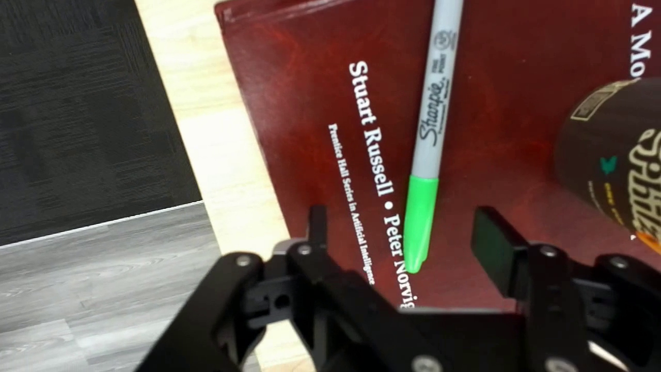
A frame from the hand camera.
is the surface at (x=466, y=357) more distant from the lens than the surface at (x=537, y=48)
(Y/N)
N.

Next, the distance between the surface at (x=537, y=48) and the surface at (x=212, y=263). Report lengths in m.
Roughly 1.22 meters.

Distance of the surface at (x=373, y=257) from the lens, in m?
Close to 0.20 meters.

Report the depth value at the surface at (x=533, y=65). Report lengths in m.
It's roughly 0.17 meters from the lens.

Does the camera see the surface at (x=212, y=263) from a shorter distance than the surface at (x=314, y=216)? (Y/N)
N.

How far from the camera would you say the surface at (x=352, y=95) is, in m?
I'd estimate 0.17 meters.

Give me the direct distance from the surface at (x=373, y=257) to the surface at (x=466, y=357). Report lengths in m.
About 0.12 meters apart.

